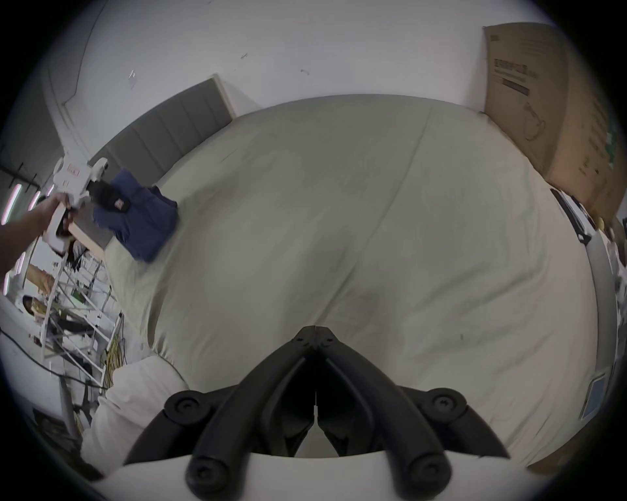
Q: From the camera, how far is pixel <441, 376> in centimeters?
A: 11.7
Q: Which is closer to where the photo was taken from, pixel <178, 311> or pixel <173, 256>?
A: pixel <178, 311>
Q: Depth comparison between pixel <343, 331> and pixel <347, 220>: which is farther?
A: pixel <347, 220>
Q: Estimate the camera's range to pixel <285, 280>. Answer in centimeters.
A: 20.8
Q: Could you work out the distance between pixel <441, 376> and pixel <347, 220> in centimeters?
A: 20.6
